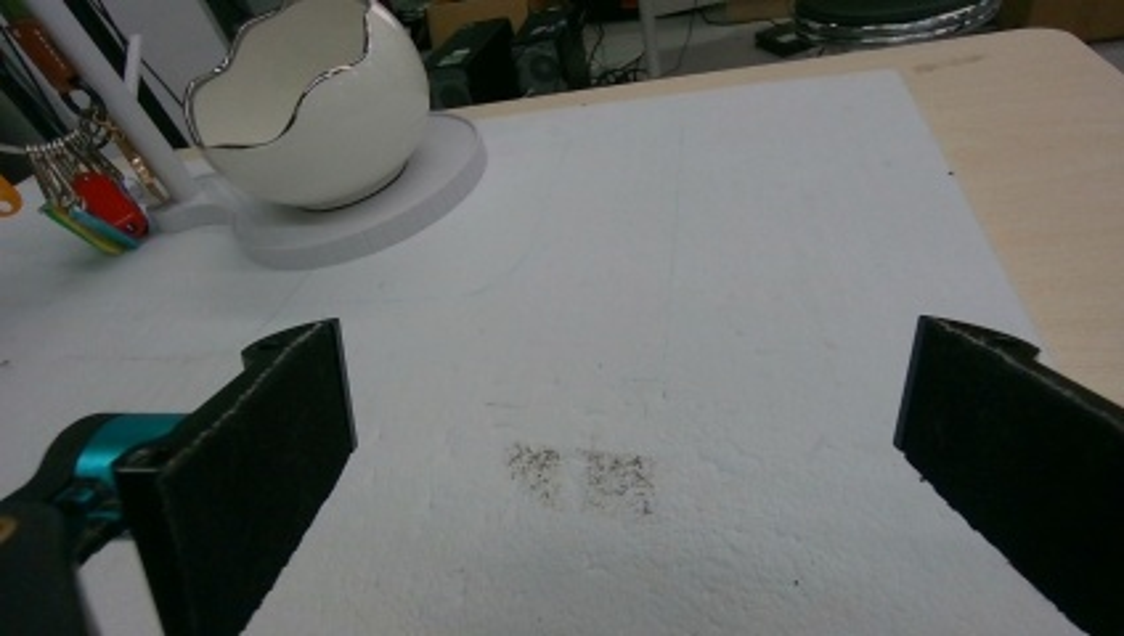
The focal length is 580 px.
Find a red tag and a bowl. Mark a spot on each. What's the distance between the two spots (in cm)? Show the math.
Red tag: pixel (107, 200), depth ≈ 37.2 cm
Bowl: pixel (306, 109), depth ≈ 27.9 cm
Gap across the image ≈ 17.4 cm
Depth gap = 37.2 - 27.9 = 9.3 cm
Distance = √(gap across the image² + depth gap²) = √(17.4² + 9.3²) = 19.7 cm
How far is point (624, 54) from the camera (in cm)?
209.4
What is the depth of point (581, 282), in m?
0.26
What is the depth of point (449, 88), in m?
1.57
